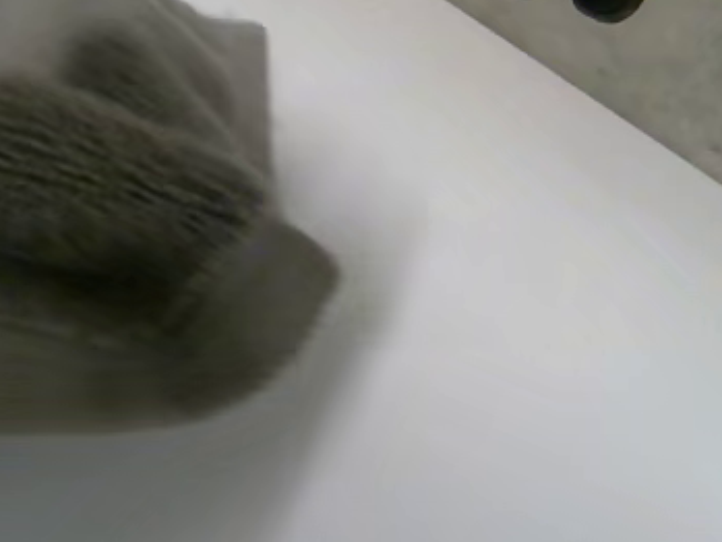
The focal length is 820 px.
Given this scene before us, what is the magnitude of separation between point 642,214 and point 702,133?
167 mm

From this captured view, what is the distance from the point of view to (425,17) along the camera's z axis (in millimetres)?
504

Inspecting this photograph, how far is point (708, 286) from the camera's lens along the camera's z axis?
42.5 centimetres

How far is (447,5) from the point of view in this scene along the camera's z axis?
0.55 metres

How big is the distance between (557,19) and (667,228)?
0.18m

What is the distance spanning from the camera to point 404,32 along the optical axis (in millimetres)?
462

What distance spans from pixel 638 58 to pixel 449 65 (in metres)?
0.17

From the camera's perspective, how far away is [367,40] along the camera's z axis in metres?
0.42

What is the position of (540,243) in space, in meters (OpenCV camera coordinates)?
(0.074, -0.012, 0.349)

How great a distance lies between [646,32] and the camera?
55.3 centimetres

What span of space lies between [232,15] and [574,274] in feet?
0.61

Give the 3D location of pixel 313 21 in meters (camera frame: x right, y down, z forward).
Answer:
(-0.024, -0.127, 0.403)

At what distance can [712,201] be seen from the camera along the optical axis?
0.55 m

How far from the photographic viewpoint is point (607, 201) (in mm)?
434

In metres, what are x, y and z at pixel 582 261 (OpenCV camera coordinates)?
(0.094, -0.005, 0.358)

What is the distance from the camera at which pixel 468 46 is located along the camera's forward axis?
50.8 centimetres

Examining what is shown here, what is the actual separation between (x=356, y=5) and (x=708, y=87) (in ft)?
0.86
